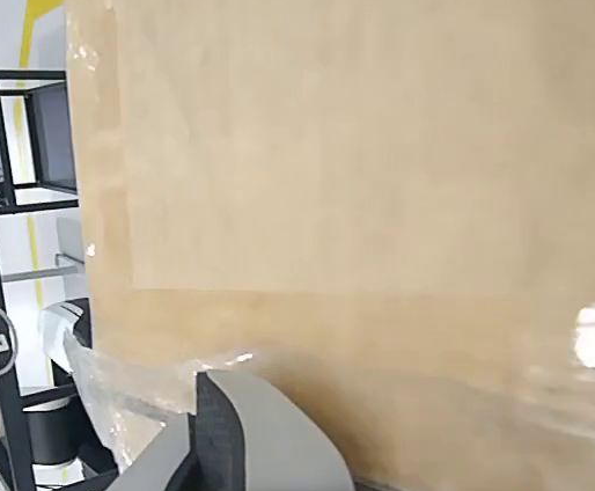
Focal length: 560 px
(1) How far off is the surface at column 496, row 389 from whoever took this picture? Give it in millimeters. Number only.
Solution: 83
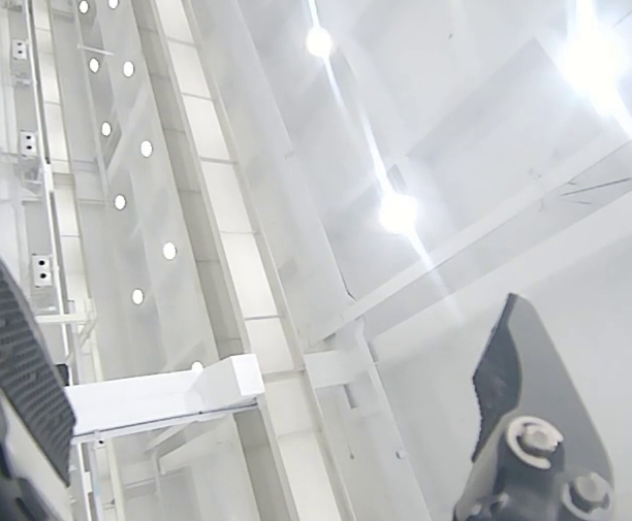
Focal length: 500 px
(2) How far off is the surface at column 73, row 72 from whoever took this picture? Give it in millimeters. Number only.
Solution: 6588
